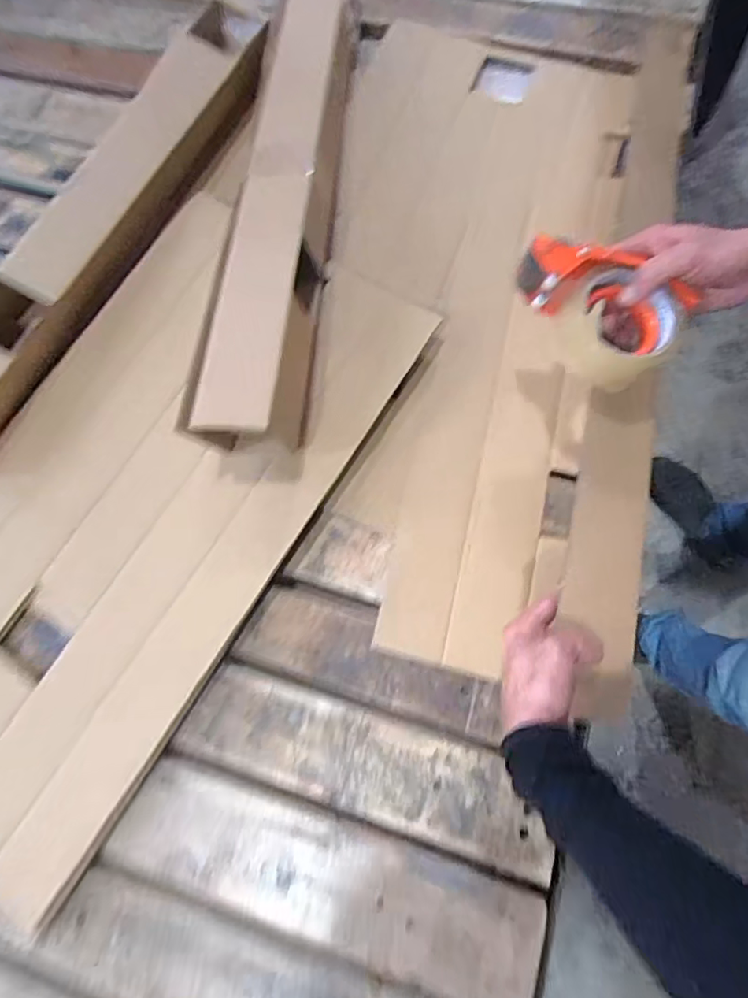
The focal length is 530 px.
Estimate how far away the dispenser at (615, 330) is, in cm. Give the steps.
Endpoints: (523, 255), (668, 353)
Actual span ≈ 14.9 cm
Apparent span = √((668 - 523)² + (353 - 255)²) = 175 px
Distance from the camera = focal length × actual span / apparent span = 530 × 14.9 / 175 = 45.1 cm
